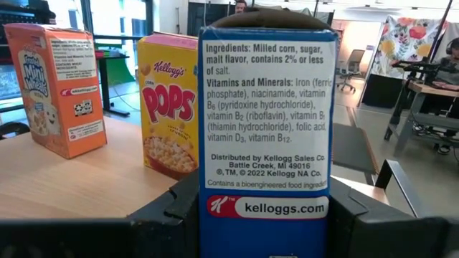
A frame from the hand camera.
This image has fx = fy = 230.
Query: What does the orange box located at x=53, y=56 measure lengthwise?
Result: 12.2 centimetres.
Query: camera to the orange box located at x=53, y=56 distance pls
Result: 19.6 centimetres.
